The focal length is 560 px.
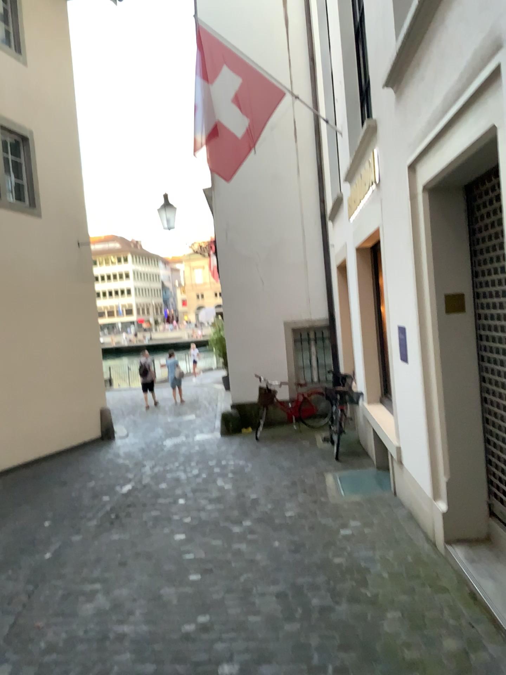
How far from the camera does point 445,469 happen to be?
148 inches

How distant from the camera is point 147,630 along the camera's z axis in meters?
3.19

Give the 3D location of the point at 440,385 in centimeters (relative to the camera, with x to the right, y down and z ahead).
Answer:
(125, 36, 375)

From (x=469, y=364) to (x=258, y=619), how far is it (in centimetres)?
199

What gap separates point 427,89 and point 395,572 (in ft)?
9.53

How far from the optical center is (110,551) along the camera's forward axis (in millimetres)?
4289

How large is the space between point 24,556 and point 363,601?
2.62 meters

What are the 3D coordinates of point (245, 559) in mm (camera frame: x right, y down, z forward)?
(-48, 1622, 4004)

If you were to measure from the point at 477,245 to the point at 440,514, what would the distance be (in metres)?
1.76

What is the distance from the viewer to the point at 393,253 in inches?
165

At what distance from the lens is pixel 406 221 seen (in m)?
3.70

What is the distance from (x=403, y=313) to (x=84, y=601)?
2.87 meters

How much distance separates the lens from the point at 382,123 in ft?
14.3

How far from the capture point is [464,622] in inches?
112

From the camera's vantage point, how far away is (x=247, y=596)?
3.45 meters

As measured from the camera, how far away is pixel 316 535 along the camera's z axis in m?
4.42

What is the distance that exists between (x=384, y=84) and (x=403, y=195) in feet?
2.90

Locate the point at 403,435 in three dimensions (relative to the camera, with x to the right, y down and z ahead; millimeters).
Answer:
(1135, 786, 4234)
